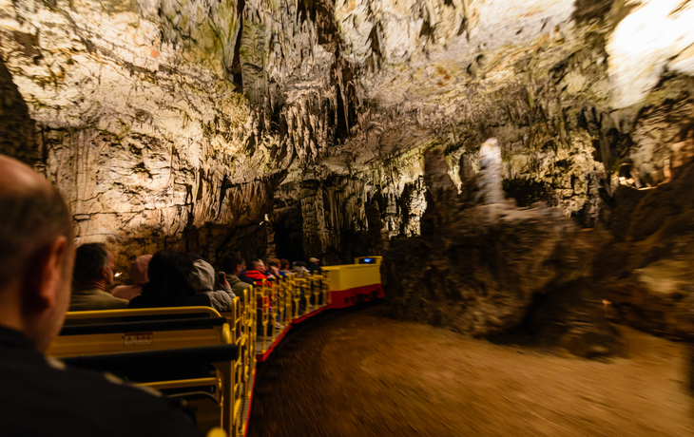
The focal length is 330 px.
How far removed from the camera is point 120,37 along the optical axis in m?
7.09

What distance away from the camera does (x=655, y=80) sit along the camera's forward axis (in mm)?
9805

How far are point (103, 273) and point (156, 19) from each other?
7.13 metres

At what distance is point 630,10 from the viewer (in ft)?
26.0

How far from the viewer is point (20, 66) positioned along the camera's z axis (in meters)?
6.77

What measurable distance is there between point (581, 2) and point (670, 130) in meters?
5.36

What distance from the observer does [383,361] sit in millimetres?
4262

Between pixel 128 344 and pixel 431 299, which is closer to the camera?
pixel 128 344

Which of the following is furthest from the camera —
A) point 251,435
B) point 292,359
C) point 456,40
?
point 456,40

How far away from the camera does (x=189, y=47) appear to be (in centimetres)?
795

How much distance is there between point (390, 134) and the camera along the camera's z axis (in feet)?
46.2

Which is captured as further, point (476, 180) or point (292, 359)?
point (476, 180)

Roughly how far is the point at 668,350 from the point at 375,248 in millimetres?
12730

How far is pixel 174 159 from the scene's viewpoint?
30.0 ft

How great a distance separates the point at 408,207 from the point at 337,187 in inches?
161

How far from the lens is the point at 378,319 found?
689 centimetres

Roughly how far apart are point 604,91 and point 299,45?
34.1 feet

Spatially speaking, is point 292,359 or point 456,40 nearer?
point 292,359

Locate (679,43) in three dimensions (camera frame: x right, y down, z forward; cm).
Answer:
(843, -445, 825)

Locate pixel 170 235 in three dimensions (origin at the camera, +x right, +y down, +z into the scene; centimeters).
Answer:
(-509, 48, 938)

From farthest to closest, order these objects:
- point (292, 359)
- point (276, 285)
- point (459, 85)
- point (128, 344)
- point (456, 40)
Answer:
point (459, 85) → point (456, 40) → point (276, 285) → point (292, 359) → point (128, 344)

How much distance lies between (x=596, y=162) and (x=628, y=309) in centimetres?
984

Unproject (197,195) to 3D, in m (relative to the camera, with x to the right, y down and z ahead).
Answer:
(-4.55, -0.71, 9.88)
